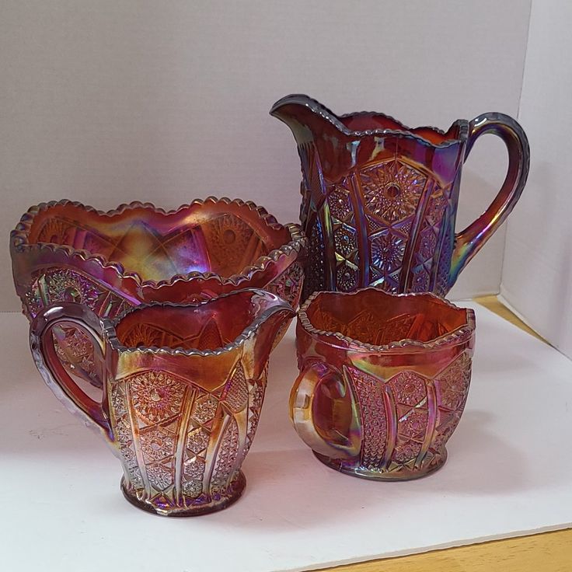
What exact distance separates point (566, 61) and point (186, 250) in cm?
37

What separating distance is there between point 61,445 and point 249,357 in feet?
0.54

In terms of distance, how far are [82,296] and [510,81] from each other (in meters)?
0.47

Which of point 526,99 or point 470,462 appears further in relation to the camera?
point 526,99

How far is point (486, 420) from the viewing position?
2.11 ft

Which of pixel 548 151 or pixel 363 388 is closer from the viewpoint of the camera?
pixel 363 388

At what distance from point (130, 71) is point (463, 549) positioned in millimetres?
483

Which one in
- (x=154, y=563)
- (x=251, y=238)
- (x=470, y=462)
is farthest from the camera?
(x=251, y=238)

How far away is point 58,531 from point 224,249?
31cm

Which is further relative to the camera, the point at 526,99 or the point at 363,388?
the point at 526,99

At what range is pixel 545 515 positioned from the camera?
0.52 metres

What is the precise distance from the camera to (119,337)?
1.72 ft

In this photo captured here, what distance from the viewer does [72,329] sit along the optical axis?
24.4 inches

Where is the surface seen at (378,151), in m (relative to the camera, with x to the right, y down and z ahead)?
(0.07, -0.10, 0.65)

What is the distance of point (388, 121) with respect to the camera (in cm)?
77

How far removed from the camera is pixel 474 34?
823 millimetres

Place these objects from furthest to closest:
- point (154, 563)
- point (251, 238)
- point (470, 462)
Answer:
point (251, 238)
point (470, 462)
point (154, 563)

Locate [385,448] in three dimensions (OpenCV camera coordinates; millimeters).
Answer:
(61, 99, 544)

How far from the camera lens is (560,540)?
0.50 meters

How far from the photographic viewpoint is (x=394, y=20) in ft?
2.63

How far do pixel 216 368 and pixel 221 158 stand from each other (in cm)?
35

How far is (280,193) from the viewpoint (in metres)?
0.82

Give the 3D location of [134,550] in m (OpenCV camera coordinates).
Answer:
(-0.08, 0.14, 0.48)
